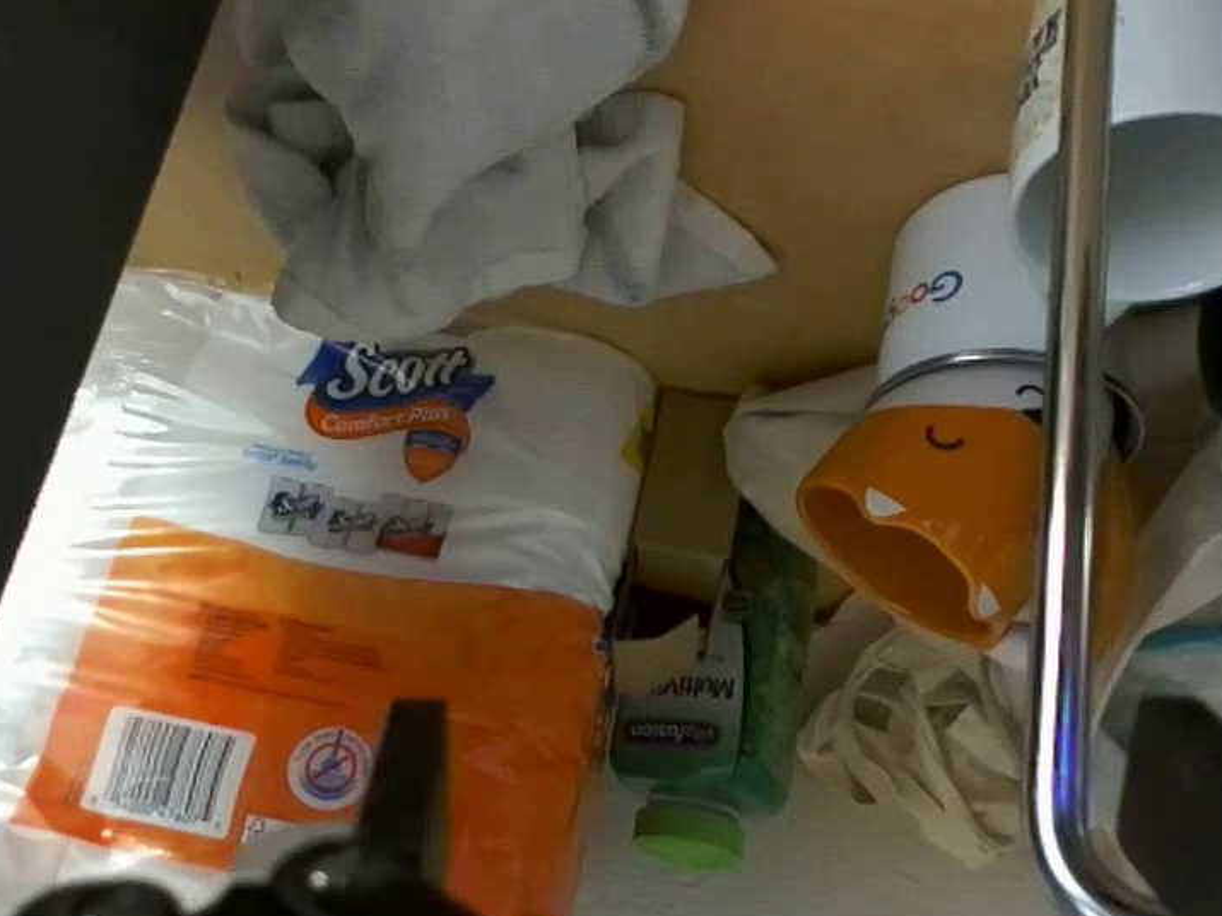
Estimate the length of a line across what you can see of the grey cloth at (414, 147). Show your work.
Physical size ≈ 16.9 cm
Edges: (241, 172), (683, 110)
Apparent size = √((683 - 241)² + (172 - 110)²) = 446 px
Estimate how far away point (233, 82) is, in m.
0.515
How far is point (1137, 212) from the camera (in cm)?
39.4
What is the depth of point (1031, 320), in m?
0.433
